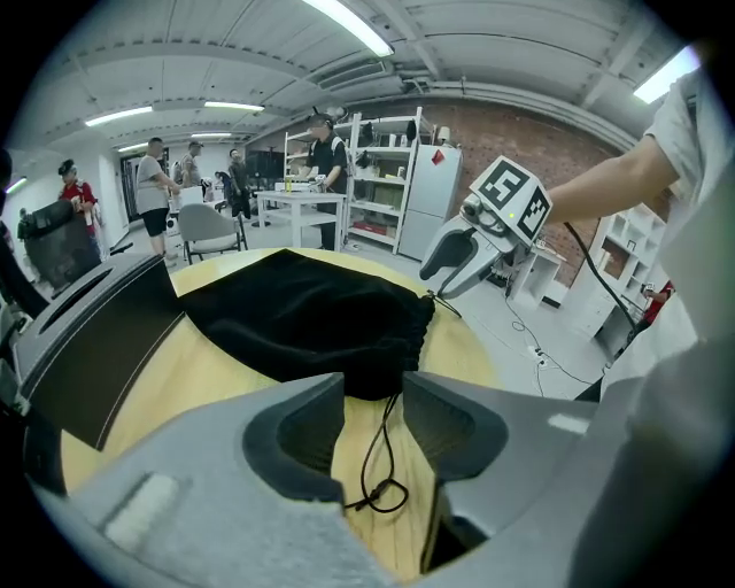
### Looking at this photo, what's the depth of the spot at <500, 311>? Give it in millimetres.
1579

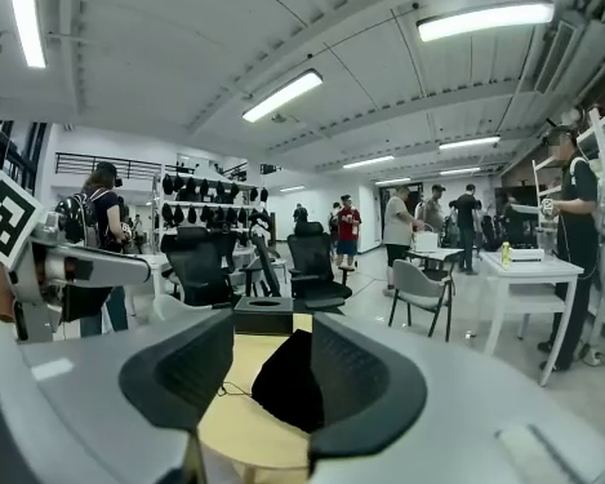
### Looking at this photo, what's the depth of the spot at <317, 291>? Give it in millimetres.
1894

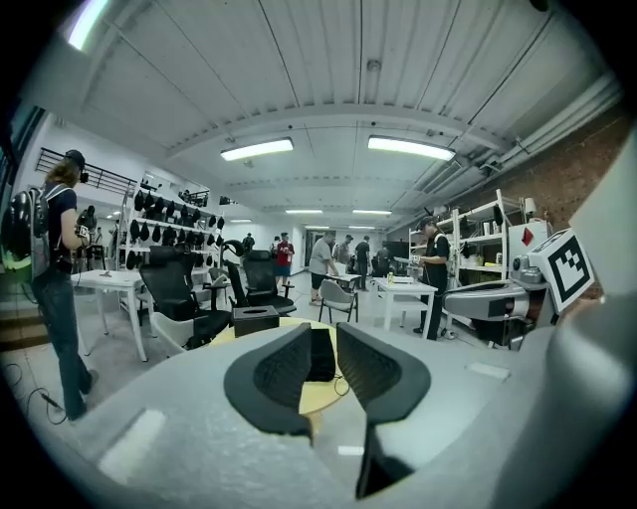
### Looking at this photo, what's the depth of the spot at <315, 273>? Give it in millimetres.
3156

